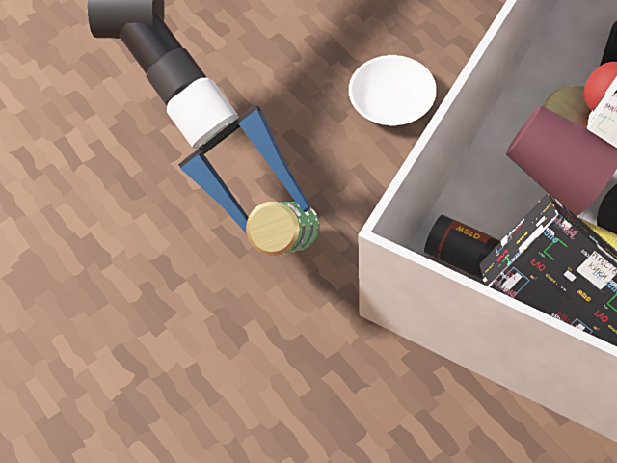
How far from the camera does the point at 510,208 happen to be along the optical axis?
1.267 metres

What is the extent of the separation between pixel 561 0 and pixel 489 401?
21.68 inches

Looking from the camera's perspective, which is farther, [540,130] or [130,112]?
[130,112]

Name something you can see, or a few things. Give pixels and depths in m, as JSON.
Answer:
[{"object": "cup", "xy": [564, 158], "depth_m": 1.145}, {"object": "bottle", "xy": [459, 245], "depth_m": 1.196}]

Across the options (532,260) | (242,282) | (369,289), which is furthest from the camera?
(242,282)

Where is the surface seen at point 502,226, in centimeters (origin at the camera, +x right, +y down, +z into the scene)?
(21.6, -0.6, 125.6)

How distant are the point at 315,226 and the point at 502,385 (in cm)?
25.6

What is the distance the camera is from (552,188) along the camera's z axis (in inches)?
45.89

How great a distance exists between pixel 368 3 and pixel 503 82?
21.8cm

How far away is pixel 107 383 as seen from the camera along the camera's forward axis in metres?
1.184

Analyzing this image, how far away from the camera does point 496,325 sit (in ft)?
3.489

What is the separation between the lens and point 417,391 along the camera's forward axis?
3.818 ft

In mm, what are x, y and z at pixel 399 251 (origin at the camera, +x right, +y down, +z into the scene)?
(85, 18, 1054)

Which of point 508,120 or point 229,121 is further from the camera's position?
point 508,120

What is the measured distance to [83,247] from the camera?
4.165 feet

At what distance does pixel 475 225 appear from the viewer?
4.126 ft

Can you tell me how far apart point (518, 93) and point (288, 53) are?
0.285 metres

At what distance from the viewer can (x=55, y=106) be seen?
54.05 inches
